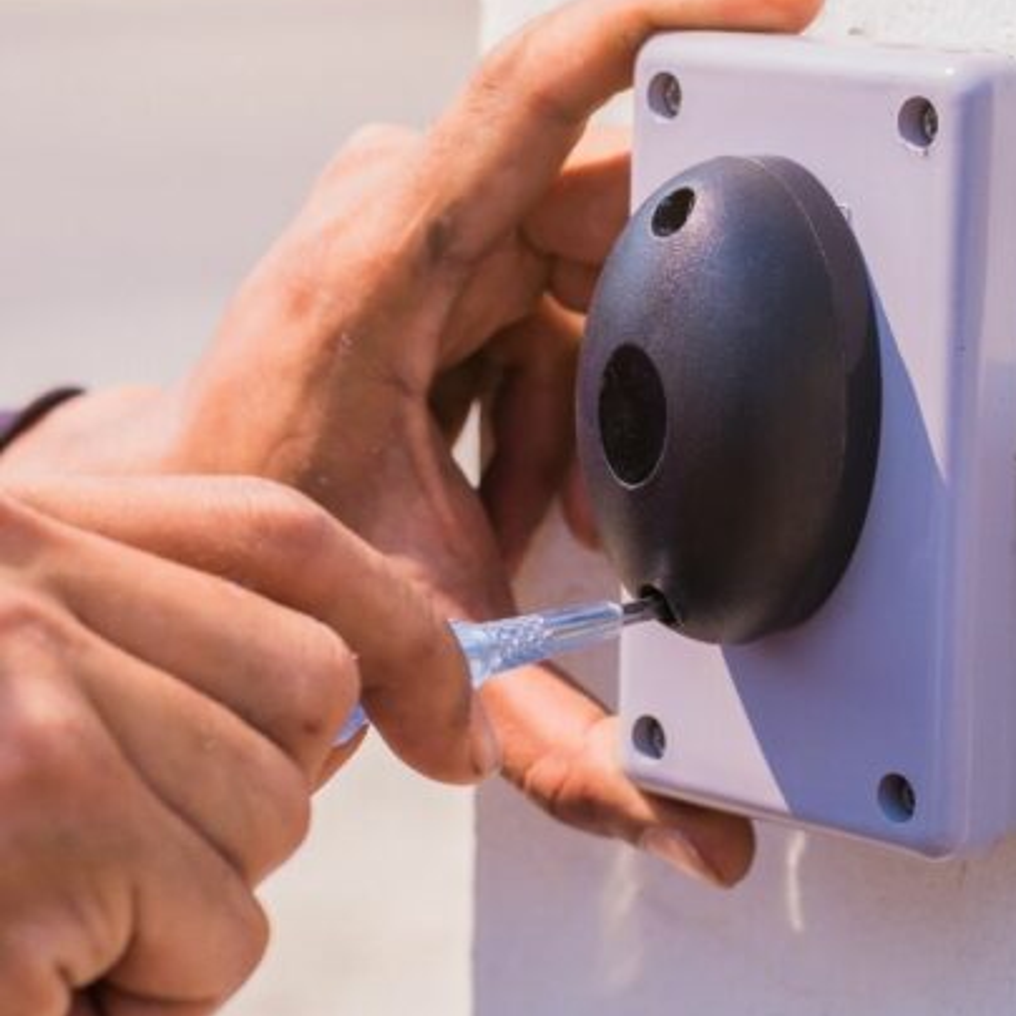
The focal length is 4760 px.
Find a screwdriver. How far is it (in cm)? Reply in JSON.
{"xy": [531, 642], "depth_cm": 71.5}
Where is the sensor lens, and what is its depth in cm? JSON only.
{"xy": [632, 416], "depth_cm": 72.2}
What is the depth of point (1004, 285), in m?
0.703
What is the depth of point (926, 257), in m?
0.700
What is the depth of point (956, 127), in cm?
69.5
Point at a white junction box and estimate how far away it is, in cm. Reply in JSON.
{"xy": [961, 433], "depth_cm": 70.2}
